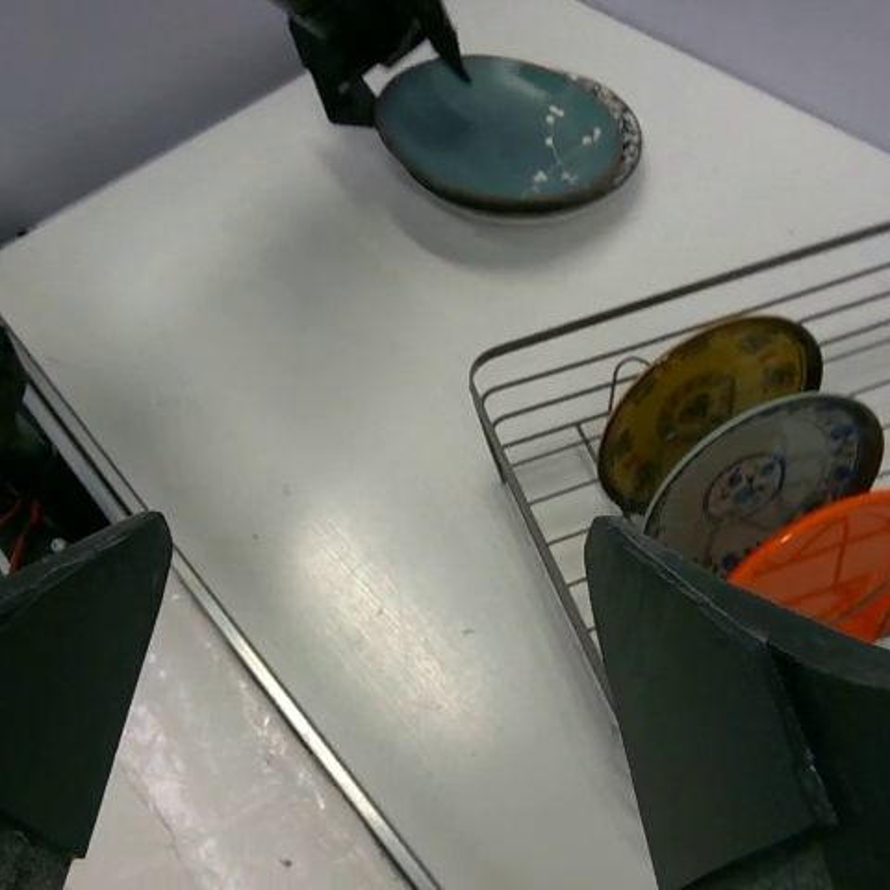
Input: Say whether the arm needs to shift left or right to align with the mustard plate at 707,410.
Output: Right
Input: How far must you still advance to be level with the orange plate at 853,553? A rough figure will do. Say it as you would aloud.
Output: Eleven centimetres
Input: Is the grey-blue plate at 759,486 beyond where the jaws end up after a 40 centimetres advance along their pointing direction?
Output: No
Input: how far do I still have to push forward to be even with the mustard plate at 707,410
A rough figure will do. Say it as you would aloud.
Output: Twenty-two centimetres
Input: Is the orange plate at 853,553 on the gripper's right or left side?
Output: Right
